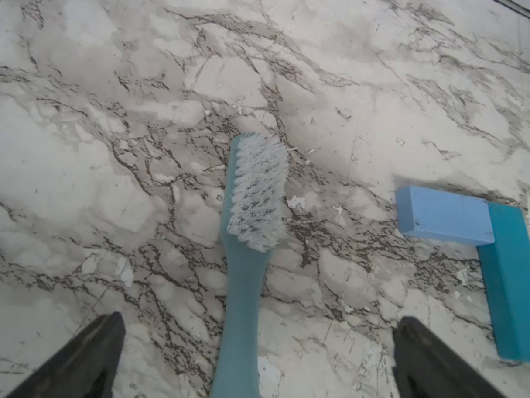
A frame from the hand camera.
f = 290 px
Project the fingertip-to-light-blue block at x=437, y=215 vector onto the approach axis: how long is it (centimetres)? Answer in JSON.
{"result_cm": 9.6}
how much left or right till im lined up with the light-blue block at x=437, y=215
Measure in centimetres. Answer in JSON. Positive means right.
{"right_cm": 12.1}
